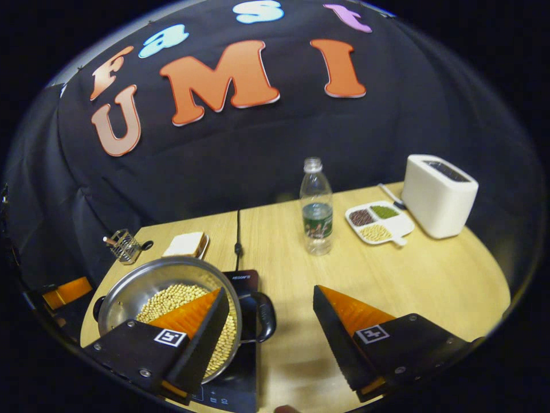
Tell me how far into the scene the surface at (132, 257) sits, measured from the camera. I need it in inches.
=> About 16.5 in.
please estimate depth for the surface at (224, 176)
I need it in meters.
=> About 0.601 m.
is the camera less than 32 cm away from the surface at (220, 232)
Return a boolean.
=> False
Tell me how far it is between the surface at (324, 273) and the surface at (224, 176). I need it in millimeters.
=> About 464 mm.
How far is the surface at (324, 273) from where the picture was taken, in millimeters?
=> About 333 mm.
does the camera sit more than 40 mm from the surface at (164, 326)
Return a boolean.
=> True
